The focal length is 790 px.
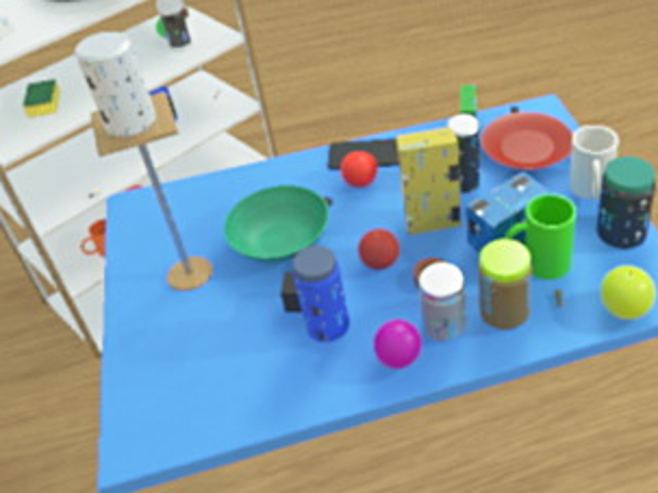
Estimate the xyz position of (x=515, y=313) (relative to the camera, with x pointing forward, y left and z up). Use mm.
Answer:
(1094, -261, -94)

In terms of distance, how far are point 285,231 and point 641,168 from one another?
1.904 feet

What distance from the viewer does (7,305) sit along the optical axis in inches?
104.20

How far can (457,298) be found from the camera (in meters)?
1.072

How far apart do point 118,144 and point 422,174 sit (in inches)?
17.21

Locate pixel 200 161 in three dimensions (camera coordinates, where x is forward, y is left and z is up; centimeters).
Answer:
(262.3, 41.0, 28.0)

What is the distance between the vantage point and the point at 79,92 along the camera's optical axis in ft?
6.971

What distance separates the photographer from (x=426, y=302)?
1079mm

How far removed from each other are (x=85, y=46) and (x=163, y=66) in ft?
3.957

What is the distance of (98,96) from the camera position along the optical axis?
3.323 ft

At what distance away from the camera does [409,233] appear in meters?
1.283

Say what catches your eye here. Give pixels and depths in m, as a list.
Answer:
- box (431, 179): 1.205 m
- ball (398, 344): 1.065 m
- can (467, 150): 1.266 m
- bowl (276, 222): 1.348 m

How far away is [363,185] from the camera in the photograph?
4.468 feet

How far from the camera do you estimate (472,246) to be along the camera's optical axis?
1.245 metres

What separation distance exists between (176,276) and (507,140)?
62.3 centimetres
